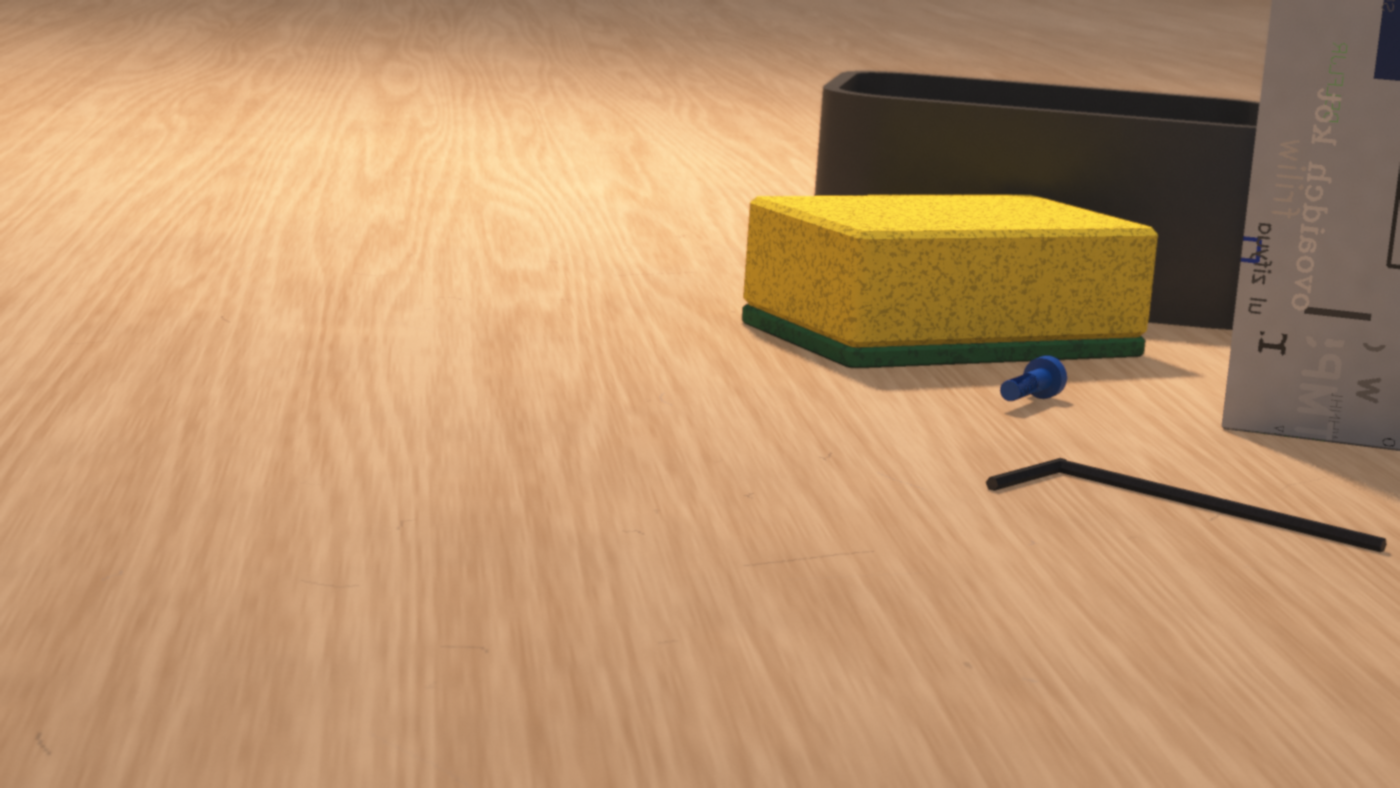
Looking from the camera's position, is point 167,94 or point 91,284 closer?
point 91,284

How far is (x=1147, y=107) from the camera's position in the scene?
2.823ft

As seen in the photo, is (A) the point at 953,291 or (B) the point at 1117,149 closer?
(A) the point at 953,291

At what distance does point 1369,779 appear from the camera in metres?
0.377

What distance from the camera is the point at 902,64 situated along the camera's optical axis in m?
1.789

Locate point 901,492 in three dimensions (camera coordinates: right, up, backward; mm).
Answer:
(46, -22, -535)

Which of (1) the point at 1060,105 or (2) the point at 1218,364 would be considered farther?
(1) the point at 1060,105

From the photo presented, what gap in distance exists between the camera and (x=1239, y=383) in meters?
0.617

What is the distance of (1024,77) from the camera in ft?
5.726

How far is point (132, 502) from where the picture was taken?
48.5cm

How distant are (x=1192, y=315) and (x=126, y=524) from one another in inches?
16.10

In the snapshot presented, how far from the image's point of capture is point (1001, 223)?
691mm

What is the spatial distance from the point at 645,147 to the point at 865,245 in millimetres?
507

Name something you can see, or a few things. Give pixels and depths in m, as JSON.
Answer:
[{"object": "hex key", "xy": [1188, 500], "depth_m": 0.540}]

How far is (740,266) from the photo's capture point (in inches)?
32.49

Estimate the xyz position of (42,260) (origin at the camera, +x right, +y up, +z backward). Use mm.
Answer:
(-209, 42, -746)

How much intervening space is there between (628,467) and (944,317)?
16.4 cm

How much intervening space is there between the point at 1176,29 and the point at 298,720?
2.287 meters
